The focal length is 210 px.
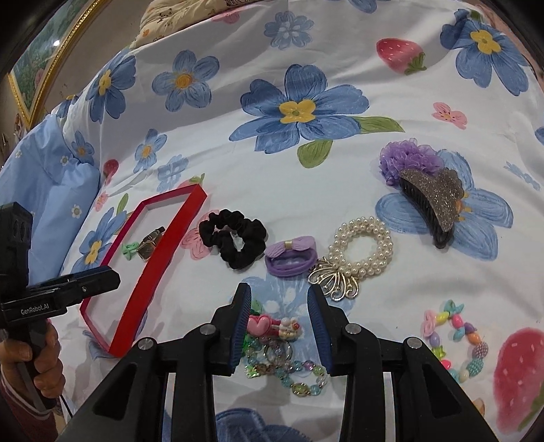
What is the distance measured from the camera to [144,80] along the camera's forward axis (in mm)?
393

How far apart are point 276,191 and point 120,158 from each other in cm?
62.8

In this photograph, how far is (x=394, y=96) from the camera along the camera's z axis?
1.043ft

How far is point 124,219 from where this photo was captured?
431 mm

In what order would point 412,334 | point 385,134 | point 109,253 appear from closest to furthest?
1. point 412,334
2. point 385,134
3. point 109,253

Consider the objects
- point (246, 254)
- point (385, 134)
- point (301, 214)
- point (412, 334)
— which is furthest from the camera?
point (385, 134)

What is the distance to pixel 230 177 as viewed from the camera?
337 mm

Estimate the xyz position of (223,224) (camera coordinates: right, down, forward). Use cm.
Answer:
(-5.8, 0.4, 25.0)

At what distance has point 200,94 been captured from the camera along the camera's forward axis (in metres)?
0.426

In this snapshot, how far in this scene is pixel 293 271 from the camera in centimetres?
18.4

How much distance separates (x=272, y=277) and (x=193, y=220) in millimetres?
176

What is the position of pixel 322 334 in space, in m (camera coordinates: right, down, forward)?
(0.022, 0.049, 0.080)

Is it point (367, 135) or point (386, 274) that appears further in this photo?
point (367, 135)

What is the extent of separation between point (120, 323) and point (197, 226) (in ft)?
0.574

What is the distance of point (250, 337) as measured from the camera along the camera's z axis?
15.6cm

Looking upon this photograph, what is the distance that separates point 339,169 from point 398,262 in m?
0.147

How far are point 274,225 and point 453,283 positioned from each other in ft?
0.631

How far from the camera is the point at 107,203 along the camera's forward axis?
1.730 feet

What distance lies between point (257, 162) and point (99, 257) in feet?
1.400

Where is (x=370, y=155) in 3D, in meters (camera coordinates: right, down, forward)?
(0.133, -0.091, 0.258)

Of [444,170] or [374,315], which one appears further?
[444,170]

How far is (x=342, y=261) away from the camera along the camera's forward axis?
0.175 m
